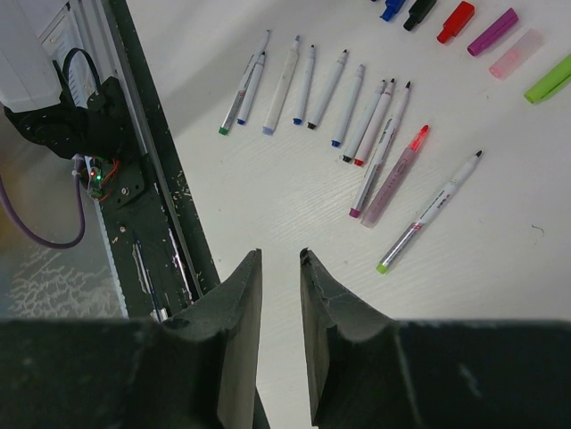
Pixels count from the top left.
To line up with the magenta cap @ (508, 20), does the gripper go right or left?
right

Is the gripper located left or right of the lime-green cylindrical cap @ (554, 80) in the camera view?
left

The red cap @ (457, 21): which way does the lime-green cylindrical cap @ (554, 80) have to move to get there, right or left?
left

Gripper stays still; the pale pink translucent cap @ (530, 42) moves. Left or right in the image to align?
left

Is the gripper's fingertip position short of the pale pink translucent cap @ (530, 42) after moving 0.089m forward? Reply YES or NO.
YES

Advancing 0.2m: do the gripper fingertips stop short of the red cap @ (457, 21)? Reply YES or NO.
YES

